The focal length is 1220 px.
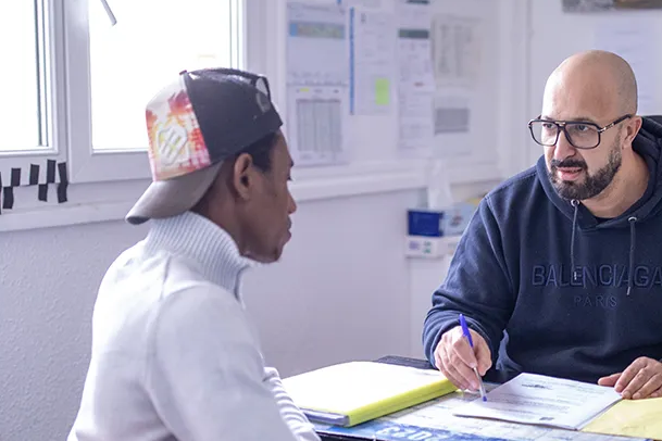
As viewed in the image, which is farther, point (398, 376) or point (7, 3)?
point (7, 3)

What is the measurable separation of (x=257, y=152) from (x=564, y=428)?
0.57 meters

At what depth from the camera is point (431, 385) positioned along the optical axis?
6.07 ft

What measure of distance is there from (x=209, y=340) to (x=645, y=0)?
110 inches

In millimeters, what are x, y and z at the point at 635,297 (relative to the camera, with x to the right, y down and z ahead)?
(547, 137, 2155)

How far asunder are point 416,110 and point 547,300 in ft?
4.77

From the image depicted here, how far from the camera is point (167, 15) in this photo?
109 inches

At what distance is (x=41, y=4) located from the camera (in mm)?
2400

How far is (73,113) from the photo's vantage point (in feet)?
8.06

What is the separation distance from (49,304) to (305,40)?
1.06 m

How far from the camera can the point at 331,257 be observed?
3.24 meters

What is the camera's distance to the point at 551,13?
3.91 m

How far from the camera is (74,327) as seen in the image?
2.45 m

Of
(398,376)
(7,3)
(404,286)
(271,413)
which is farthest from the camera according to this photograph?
(404,286)

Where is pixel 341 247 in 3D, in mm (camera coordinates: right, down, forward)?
(30, 72, 3278)

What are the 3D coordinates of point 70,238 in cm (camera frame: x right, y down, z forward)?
(-51, 4, 244)

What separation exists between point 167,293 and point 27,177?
3.67ft

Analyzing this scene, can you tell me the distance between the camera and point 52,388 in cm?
241

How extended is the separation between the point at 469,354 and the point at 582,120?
54 cm

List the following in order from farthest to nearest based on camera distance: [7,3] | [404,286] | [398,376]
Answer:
1. [404,286]
2. [7,3]
3. [398,376]

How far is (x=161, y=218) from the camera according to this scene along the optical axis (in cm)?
143

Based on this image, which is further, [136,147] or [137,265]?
[136,147]

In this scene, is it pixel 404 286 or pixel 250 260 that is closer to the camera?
pixel 250 260
